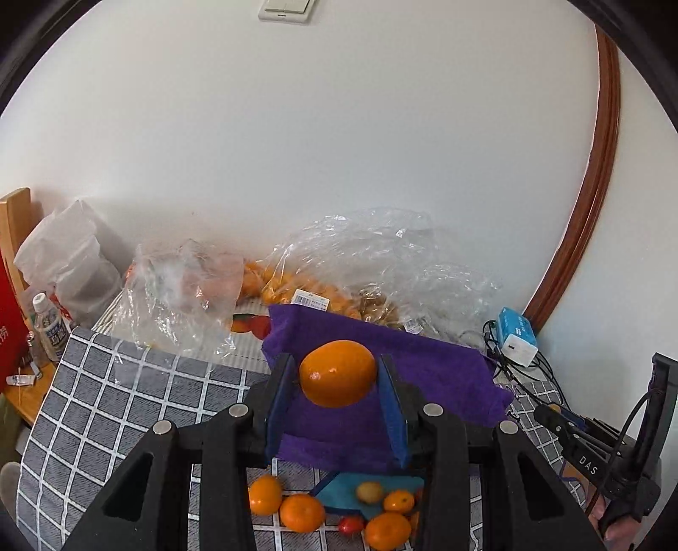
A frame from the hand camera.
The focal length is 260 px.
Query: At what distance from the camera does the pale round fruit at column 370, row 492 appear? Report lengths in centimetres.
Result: about 19.3 cm
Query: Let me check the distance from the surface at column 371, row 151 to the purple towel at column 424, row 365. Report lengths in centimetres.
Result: about 36.2 cm
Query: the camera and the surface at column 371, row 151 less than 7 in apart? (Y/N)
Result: N
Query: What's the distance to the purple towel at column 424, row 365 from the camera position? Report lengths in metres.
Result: about 0.384 m
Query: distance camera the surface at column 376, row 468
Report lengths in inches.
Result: about 8.7 in
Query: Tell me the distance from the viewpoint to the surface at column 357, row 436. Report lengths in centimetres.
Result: about 26.0 cm
